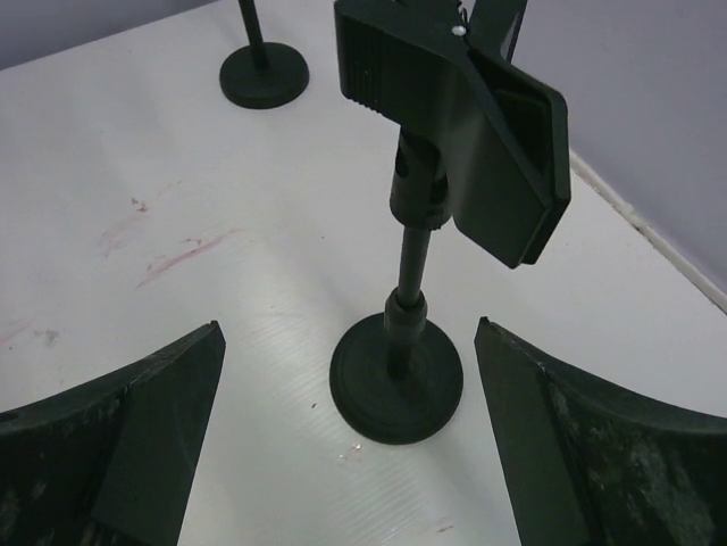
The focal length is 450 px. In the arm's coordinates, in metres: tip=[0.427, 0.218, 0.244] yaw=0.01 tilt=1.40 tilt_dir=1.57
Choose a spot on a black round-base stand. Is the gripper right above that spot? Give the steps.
Black round-base stand: pixel (392, 410)
Going straight down, the gripper lands at: (354, 450)
Error right in the image ~ 0.029 m
Error up in the image ~ 0.028 m
Image right, in the arm's axes = (cos(yaw), sin(yaw)) = (cos(0.01), sin(0.01)) = (1.000, 0.010)
Image up, in the arm's axes = (-sin(yaw), cos(yaw)) = (-0.010, 1.000)
Move = error right * image right + error up * image up = 0.029 * (1.000, 0.010) + 0.028 * (-0.010, 1.000) = (0.029, 0.028) m
New position = tip + move = (0.427, 0.218) + (0.029, 0.028) = (0.456, 0.246) m
Distance to move = sqrt(0.029**2 + 0.028**2) = 0.040 m
Lined up (within 0.02 m)? 0.040 >= 0.02, so no
